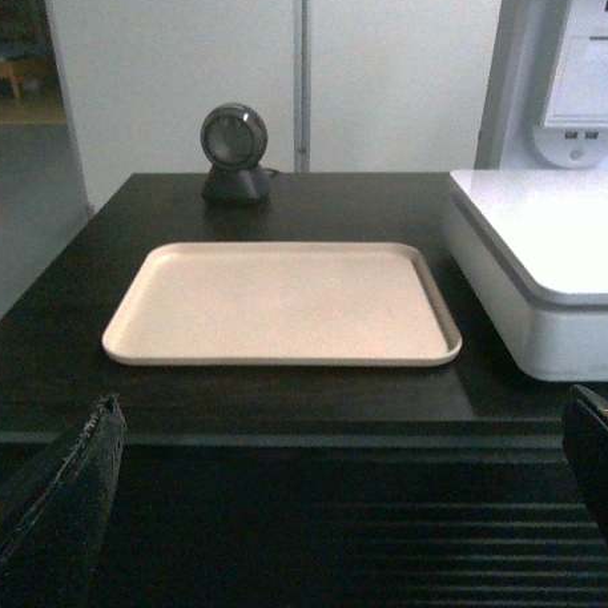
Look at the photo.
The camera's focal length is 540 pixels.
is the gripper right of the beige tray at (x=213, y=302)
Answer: Yep.
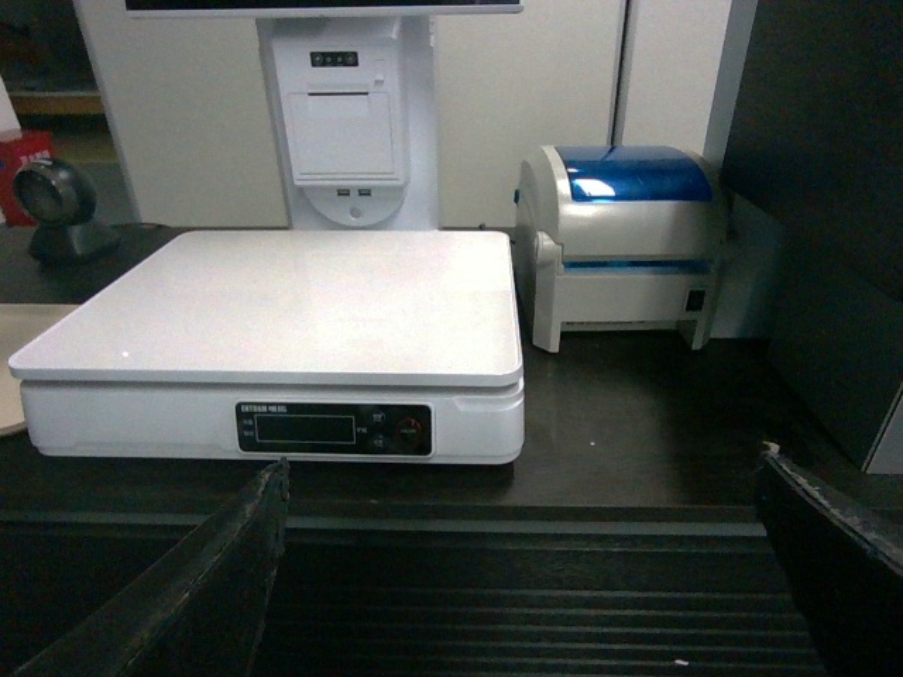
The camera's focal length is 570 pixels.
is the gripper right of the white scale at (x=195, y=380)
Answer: Yep.
